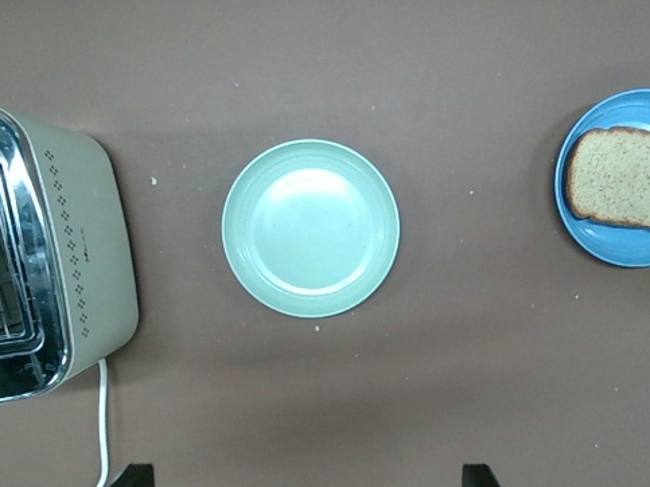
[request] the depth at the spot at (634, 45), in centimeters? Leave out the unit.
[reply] 59.8
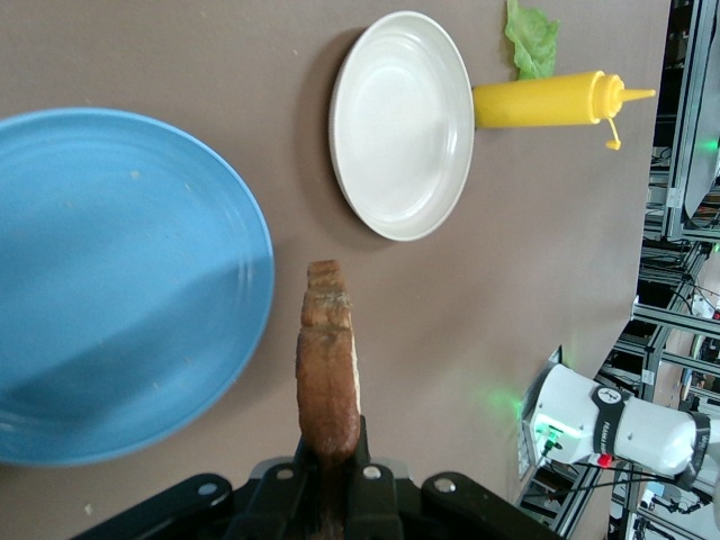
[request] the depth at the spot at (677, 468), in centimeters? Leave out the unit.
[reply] 74.4
